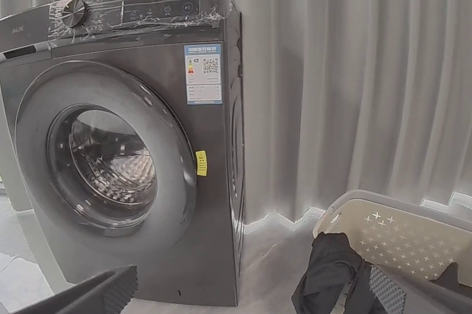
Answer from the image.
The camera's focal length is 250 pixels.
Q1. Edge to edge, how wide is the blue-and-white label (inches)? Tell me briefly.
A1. Looks like 2.6 inches.

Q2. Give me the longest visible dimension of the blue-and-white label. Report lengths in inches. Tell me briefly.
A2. That's around 4.3 inches.

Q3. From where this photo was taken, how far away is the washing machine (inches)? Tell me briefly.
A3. Close to 16.6 inches.

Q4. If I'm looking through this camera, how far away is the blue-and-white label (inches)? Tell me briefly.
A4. About 17.4 inches.

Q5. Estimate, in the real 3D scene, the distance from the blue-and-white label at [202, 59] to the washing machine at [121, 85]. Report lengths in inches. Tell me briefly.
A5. About 6.1 inches apart.

